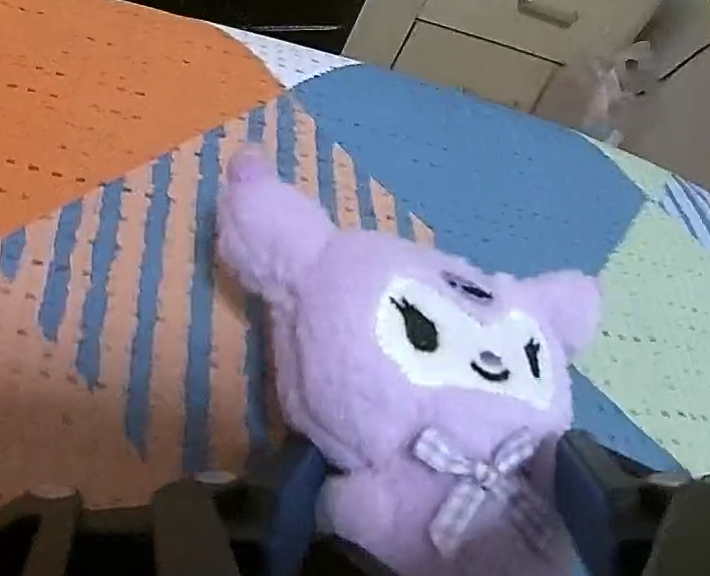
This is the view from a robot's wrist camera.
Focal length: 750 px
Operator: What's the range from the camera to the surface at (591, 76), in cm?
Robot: 101.8
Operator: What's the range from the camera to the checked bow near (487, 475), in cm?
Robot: 14.1
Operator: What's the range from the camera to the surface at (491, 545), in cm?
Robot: 13.6
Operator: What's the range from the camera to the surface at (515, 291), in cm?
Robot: 17.6
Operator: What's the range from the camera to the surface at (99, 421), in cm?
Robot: 15.6
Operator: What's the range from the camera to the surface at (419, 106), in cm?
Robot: 27.5
